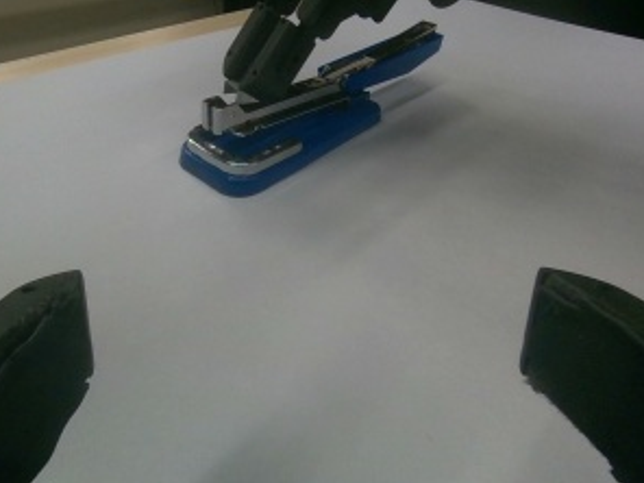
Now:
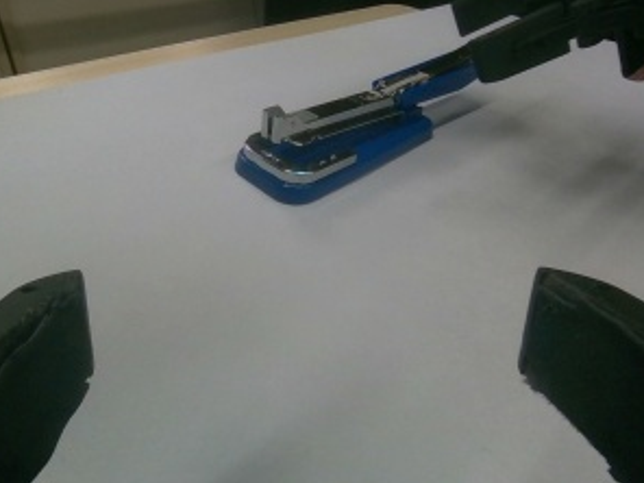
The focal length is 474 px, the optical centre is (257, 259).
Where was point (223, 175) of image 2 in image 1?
[167, 169]
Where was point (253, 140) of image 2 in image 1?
[195, 133]
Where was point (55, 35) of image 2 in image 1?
[6, 30]
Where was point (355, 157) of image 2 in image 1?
[301, 146]
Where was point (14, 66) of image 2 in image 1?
out of view
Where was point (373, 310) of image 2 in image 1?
[318, 301]
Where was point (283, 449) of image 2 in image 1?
[224, 451]
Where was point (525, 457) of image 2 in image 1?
[468, 443]
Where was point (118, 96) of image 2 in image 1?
[59, 92]
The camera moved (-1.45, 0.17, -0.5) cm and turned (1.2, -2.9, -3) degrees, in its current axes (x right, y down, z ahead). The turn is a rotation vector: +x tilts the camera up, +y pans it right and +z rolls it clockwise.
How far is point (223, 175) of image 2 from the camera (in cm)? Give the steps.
Same point in image 1: (167, 169)
Lens distortion: small
With the camera's turn undone = (167, 169) rotated by (-1.2, 2.9, 3) degrees = (196, 176)
Disparity in x = 196 − 223 = -27 px
Pixels from centre = 196 − 257 = -61 px
Depth = (focal length × move right − pixels from centre × move ahead) ÷ disparity = (474 × (-1.45) − (-61) × (-0.5)) ÷ (-27) = (-687.3 − 30.5) ÷ (-27) = -717.8 ÷ (-27) = 26.6 cm
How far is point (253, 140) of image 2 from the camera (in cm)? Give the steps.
Same point in image 1: (195, 133)
Lens distortion: small
With the camera's turn undone = (195, 133) rotated by (-1.2, 2.9, 3) degrees = (226, 142)
Disparity in x = 226 − 253 = -27 px
Pixels from centre = 226 − 257 = -31 px
Depth = (focal length × move right − pixels from centre × move ahead) ÷ disparity = (474 × (-1.45) − (-31) × (-0.5)) ÷ (-27) = (-687.3 − 15.5) ÷ (-27) = -702.8 ÷ (-27) = 26.0 cm
